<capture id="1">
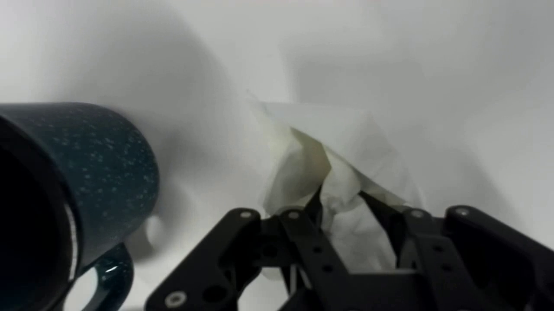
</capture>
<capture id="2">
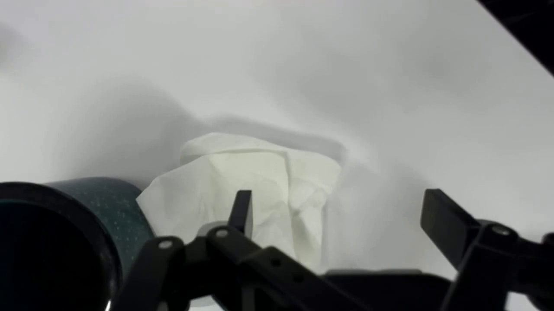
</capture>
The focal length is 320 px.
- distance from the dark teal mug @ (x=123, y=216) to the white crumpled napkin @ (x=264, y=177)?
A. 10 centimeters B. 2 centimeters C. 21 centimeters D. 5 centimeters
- A.
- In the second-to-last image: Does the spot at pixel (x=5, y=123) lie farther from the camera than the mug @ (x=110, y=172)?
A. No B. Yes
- A.
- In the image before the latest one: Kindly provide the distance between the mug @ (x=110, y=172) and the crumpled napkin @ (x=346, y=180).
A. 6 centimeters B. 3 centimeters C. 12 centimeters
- C.
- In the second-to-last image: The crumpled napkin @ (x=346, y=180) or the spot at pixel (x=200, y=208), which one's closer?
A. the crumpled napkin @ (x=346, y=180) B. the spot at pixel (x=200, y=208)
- A.
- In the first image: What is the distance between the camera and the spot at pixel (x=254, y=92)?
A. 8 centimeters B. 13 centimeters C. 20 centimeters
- C.
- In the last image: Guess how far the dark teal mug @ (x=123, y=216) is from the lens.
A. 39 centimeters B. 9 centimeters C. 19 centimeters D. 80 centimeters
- C.
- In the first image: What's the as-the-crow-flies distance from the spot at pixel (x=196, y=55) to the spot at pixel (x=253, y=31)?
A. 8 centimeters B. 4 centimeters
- B.
